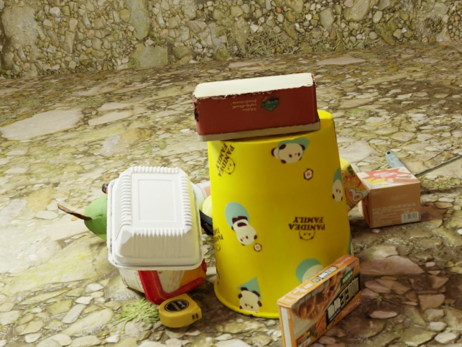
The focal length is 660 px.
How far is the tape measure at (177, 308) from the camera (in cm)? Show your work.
Edge pixels: (159, 319), (198, 305)
True size ≈ 5.9 cm
Apparent size = √((198 - 159)² + (319 - 305)²) = 41 px
Distance = focal length · true size / apparent size = 660 · 5.9 / 41 = 95.0 cm
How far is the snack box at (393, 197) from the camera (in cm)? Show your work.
Edge pixels: (362, 200), (420, 200)
True size ≈ 10.7 cm
Apparent size = 420 - 362 = 58 px
Distance = focal length · true size / apparent size = 660 · 10.7 / 58 = 121.8 cm
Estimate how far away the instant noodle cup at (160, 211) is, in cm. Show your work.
Edge pixels: (154, 166), (154, 269)
True size ≈ 15.1 cm
Apparent size = 269 - 166 = 103 px
Distance = focal length · true size / apparent size = 660 · 15.1 / 103 = 96.8 cm
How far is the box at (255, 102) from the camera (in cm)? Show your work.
Edge pixels: (194, 113), (317, 101)
True size ≈ 16.8 cm
Apparent size = √((317 - 194)² + (113 - 101)²) = 124 px
Distance = focal length · true size / apparent size = 660 · 16.8 / 124 = 89.4 cm
